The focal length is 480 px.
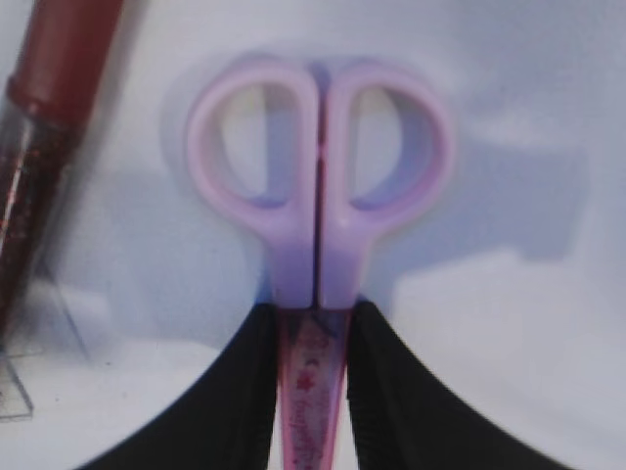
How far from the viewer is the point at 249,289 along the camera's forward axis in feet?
0.38

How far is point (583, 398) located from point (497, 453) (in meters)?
0.10

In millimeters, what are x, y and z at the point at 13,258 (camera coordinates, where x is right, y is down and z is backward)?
(-62, 9, -100)

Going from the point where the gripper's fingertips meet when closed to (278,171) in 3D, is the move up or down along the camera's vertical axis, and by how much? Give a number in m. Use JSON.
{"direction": "up", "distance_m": 0.035}

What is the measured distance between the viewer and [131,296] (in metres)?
0.12

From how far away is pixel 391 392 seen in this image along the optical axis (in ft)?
0.26

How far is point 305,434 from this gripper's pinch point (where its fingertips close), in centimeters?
3.2

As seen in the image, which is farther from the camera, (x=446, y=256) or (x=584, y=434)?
(x=584, y=434)

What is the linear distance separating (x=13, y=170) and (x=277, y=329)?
0.206 ft

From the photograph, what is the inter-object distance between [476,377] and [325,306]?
0.05 m

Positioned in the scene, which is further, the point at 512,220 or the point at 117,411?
the point at 117,411

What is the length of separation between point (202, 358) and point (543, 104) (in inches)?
3.98

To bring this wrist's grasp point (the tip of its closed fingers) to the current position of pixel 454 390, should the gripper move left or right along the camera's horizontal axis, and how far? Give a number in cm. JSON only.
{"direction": "right", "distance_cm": 4.0}

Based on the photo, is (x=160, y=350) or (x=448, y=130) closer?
(x=448, y=130)

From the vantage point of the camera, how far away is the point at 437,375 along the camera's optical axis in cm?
13.2

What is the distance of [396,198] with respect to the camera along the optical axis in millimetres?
105

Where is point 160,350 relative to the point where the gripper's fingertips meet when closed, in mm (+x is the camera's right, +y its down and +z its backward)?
(-39, 9, -4)

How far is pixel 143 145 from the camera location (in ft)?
0.33

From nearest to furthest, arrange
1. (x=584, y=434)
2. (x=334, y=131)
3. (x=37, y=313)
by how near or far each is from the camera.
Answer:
(x=334, y=131) → (x=37, y=313) → (x=584, y=434)

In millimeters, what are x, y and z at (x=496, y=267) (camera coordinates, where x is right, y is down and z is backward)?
(44, 12, -116)

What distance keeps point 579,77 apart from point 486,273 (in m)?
0.05

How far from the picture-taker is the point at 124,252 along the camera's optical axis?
0.11 m

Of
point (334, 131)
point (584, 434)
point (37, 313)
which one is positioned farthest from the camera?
point (584, 434)

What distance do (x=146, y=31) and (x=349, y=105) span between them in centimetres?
4.1

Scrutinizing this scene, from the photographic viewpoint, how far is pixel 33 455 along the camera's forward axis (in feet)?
0.47

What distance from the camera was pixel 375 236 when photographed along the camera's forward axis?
107 mm

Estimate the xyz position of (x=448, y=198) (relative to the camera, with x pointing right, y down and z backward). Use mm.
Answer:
(30, -4, -107)
